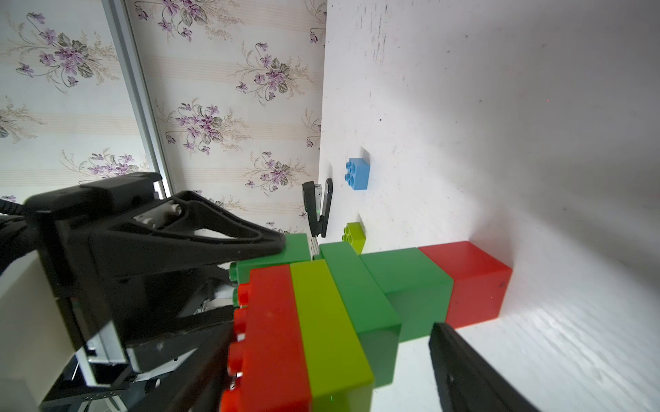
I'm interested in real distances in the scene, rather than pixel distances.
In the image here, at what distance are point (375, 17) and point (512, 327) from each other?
293 mm

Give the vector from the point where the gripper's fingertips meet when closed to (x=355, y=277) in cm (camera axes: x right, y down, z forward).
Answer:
(1.0, -1.8, 1.5)

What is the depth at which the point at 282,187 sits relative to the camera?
2.270ft

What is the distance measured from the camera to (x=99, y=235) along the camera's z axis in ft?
0.340

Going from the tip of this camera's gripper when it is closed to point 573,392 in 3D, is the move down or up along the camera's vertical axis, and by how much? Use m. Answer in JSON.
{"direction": "down", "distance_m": 0.025}

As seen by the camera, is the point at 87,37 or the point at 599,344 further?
the point at 87,37

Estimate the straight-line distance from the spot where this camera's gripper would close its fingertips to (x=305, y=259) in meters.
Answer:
0.041

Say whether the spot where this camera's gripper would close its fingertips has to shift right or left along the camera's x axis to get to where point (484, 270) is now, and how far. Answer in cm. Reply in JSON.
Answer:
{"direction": "right", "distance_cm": 7.9}

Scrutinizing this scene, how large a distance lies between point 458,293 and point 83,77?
0.762 metres

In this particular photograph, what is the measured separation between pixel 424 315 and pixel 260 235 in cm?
9.7

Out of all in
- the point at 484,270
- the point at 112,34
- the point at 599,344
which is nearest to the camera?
the point at 599,344

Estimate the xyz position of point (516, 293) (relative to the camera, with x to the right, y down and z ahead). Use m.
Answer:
(0.096, 0.044, 0.121)

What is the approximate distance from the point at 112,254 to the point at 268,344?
0.292 ft

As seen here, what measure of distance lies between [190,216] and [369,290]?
125 mm

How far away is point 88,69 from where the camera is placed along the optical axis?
487mm

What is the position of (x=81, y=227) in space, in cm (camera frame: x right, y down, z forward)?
(-11.5, 1.0, 10.6)

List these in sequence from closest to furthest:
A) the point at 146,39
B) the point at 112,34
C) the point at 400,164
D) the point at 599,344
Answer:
the point at 599,344, the point at 400,164, the point at 112,34, the point at 146,39

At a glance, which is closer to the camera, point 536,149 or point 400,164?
point 536,149

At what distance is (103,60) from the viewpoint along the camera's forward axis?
0.485 metres

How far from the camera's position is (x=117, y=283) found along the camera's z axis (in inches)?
4.49

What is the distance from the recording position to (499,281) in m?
0.122

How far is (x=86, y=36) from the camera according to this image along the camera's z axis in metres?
0.465

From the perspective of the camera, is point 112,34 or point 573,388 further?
point 112,34

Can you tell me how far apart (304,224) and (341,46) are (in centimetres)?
50.3

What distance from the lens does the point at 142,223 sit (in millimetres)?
119

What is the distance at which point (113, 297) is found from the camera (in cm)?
11.2

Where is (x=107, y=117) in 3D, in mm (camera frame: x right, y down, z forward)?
(-515, -185, 527)
